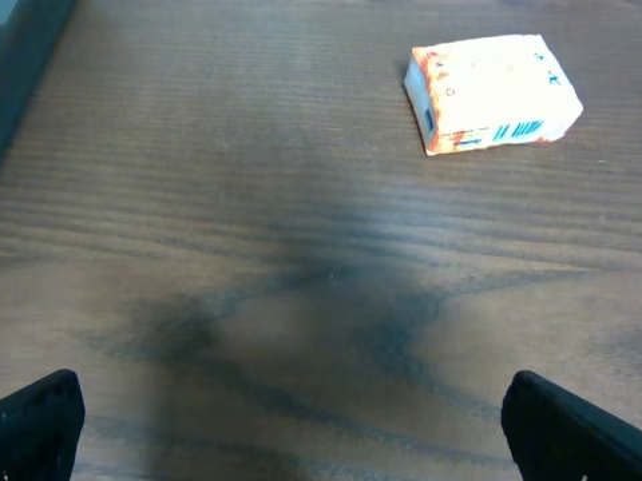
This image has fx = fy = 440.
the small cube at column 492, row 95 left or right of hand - Right
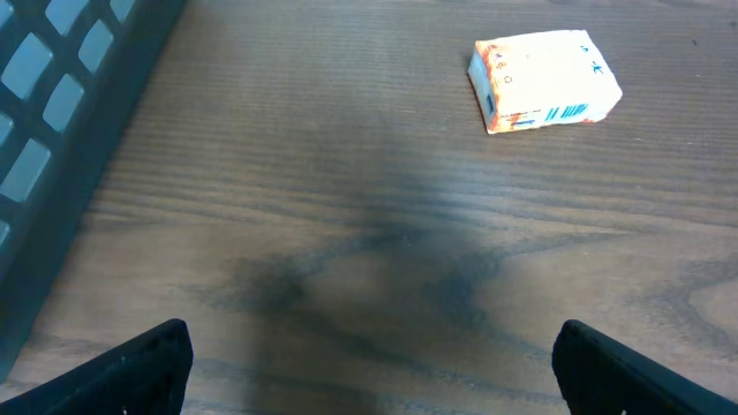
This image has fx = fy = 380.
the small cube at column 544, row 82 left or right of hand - Right
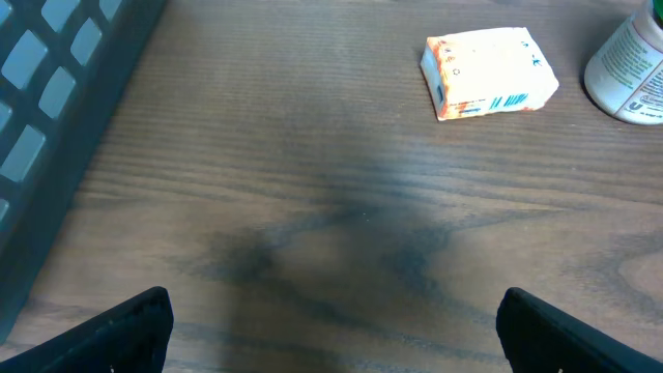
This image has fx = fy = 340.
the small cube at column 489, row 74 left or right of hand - Right
